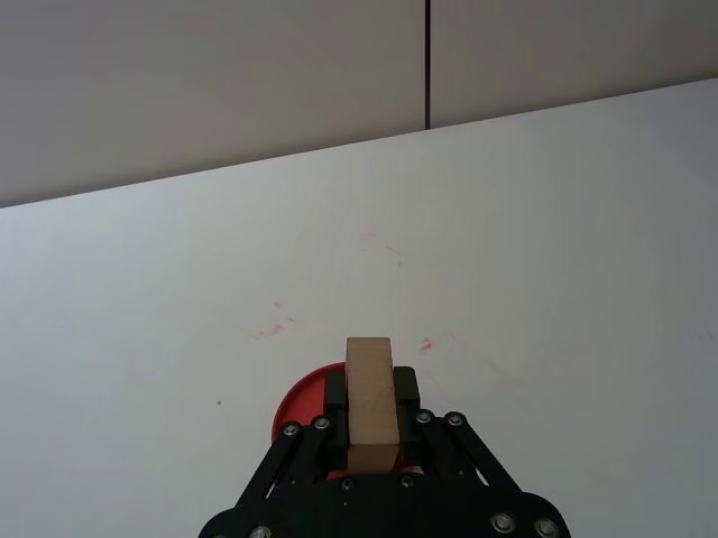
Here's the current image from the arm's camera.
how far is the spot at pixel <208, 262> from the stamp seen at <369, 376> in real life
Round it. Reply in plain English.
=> Roughly 7 in.
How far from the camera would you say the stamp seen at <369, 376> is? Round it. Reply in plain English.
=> About 6 in.
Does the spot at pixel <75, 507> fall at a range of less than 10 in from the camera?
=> yes
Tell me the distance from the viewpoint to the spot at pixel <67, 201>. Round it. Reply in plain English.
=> Close to 14 in.
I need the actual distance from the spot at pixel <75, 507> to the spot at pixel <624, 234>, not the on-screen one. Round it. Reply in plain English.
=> Straight line: 13 in.
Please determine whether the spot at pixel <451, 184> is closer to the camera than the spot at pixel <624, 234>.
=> no
